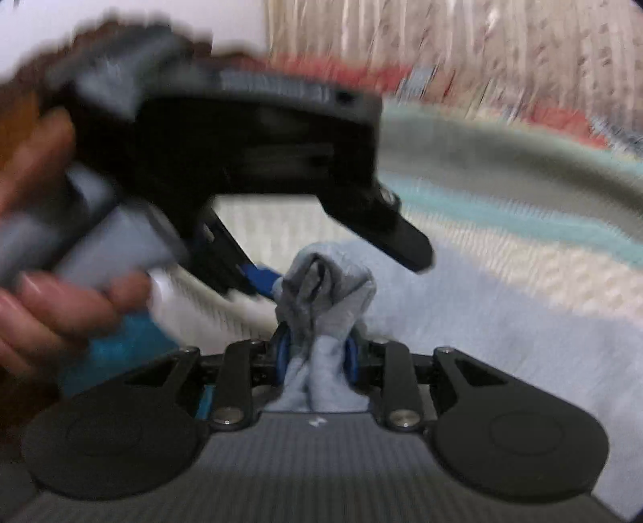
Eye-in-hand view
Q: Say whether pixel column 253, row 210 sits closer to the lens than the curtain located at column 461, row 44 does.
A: Yes
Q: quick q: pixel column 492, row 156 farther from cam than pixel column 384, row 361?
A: Yes
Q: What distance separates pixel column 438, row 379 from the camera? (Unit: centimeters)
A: 8.0 cm
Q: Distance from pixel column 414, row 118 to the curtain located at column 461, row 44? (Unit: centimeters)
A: 72.9 cm
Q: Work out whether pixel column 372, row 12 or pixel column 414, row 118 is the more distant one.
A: Pixel column 372, row 12
